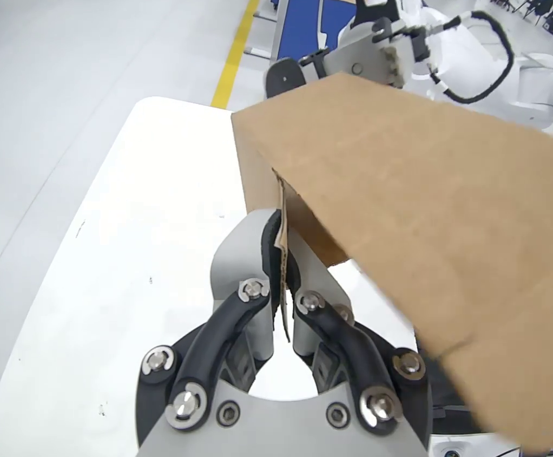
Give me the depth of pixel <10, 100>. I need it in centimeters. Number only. 137.9
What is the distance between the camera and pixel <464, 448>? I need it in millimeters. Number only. 581
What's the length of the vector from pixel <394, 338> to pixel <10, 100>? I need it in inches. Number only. 85.0
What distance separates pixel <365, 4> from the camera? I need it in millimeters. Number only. 225
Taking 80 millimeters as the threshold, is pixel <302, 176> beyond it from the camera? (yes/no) yes
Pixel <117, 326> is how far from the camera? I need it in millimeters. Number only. 353
